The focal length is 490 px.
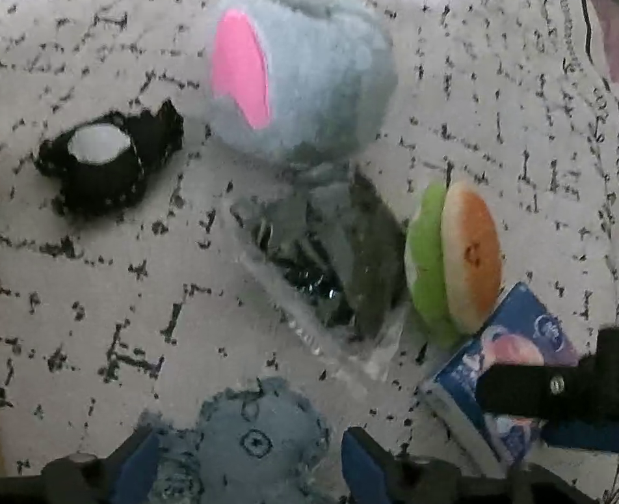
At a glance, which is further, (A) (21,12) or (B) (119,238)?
(A) (21,12)

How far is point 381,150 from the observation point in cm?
23.6

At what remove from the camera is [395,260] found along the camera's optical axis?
181mm

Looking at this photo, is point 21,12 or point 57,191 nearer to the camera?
point 57,191

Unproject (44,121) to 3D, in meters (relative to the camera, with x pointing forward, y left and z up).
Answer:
(0.209, 0.128, 0.069)

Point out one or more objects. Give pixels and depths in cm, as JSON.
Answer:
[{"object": "denim toy", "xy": [258, 467], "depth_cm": 13.6}]

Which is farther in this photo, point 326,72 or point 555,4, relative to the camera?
point 555,4

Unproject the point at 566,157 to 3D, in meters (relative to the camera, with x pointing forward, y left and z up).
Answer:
(0.282, -0.169, 0.066)

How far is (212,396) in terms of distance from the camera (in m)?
0.163

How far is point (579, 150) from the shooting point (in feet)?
0.953

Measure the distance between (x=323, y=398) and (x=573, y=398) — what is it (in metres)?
0.089

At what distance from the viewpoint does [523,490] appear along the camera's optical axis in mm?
78

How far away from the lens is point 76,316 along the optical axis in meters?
0.167

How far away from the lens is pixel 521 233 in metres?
0.241

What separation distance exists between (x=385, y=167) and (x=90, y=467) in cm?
18.8

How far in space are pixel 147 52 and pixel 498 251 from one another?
0.204 metres

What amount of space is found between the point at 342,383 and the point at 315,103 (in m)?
0.103

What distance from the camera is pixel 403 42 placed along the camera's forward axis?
28.9 centimetres
